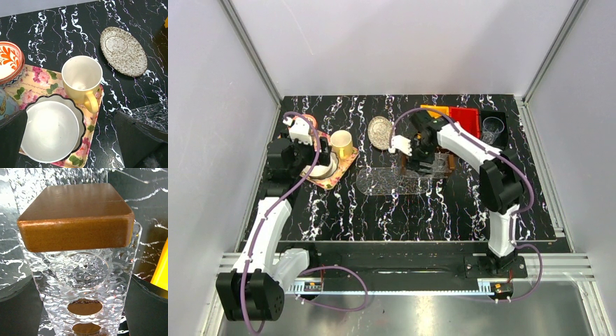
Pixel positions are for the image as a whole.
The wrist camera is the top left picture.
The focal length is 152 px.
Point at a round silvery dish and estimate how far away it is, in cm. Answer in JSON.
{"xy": [123, 50], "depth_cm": 43.7}
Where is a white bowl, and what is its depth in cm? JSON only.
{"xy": [49, 130], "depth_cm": 33.6}
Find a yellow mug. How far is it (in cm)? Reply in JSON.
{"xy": [81, 78], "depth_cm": 36.3}
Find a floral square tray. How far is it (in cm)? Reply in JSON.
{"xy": [93, 116], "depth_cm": 36.3}
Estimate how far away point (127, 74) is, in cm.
40.2
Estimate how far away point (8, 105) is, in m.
0.303
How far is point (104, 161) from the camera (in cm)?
32.9
